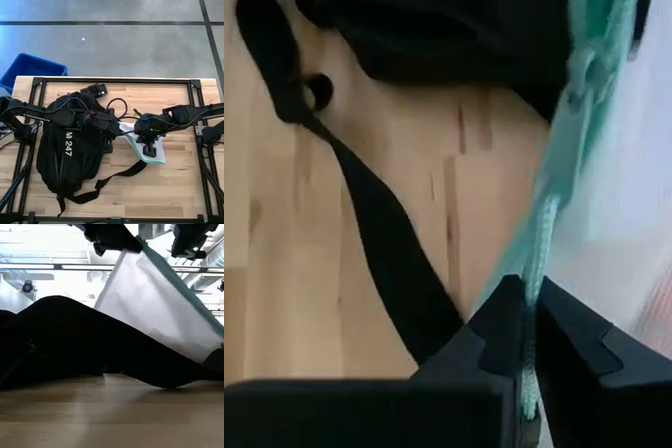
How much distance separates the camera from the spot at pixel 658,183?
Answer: 232 mm.
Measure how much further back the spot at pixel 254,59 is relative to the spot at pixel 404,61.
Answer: 91 mm.
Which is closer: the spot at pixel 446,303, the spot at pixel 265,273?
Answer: The spot at pixel 446,303.
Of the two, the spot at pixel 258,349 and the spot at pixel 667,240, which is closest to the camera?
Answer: The spot at pixel 667,240.
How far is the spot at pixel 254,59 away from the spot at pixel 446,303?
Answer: 290 mm.
